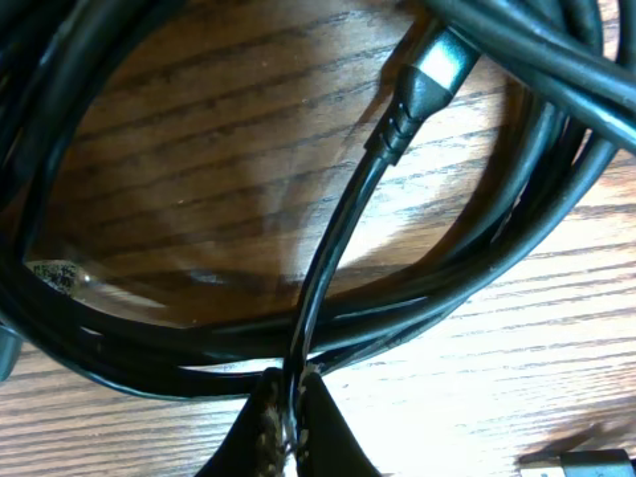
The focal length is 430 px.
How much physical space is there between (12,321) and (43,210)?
21 mm

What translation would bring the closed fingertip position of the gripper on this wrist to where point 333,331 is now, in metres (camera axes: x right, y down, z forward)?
(0.009, -0.013, 0.003)

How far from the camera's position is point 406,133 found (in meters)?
0.082

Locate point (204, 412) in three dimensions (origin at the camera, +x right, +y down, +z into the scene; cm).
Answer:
(-3.1, 4.8, 11.7)

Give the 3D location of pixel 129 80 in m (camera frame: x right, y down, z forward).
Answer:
(-0.035, -0.029, 0.077)

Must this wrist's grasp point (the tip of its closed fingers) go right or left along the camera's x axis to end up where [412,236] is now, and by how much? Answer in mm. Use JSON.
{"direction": "right", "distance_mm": 27}

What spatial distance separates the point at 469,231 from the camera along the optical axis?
9.4 cm

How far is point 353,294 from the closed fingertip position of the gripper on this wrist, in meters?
0.025

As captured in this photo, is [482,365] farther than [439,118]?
Yes

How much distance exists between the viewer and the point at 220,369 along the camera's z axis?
0.104 meters

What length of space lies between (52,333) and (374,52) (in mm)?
80

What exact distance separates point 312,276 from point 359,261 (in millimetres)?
14

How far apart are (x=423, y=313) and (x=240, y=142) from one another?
5.4 centimetres

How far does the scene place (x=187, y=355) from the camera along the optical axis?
0.311 ft

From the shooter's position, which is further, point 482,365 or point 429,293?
point 482,365

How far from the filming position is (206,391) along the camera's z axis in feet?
0.323

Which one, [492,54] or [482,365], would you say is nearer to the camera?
[492,54]

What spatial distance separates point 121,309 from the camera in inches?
3.89

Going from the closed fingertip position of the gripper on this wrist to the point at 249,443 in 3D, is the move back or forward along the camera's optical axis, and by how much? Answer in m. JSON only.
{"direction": "back", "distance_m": 0.034}

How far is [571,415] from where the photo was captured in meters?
0.134

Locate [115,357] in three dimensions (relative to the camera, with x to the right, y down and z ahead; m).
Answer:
(-0.043, 0.025, 0.089)

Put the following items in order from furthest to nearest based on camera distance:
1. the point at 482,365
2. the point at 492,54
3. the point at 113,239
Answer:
the point at 482,365
the point at 113,239
the point at 492,54

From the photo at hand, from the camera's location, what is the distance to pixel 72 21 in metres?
0.064

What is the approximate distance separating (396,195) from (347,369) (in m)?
0.050

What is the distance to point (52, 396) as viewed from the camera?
109 mm

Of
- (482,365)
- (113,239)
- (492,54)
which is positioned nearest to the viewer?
(492,54)
